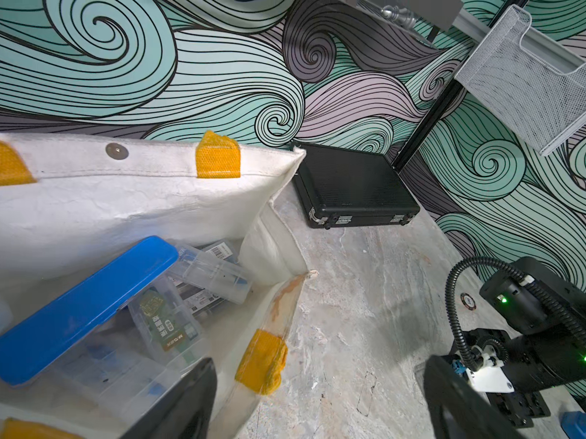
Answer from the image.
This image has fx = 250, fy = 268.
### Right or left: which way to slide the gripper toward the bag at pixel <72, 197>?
left

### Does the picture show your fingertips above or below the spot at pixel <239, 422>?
above

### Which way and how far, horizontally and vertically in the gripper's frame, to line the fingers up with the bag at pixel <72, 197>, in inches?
7.4 left / 0.8 up

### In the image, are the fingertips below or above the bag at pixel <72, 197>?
below

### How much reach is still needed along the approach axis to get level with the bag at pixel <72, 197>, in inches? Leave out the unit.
4.5

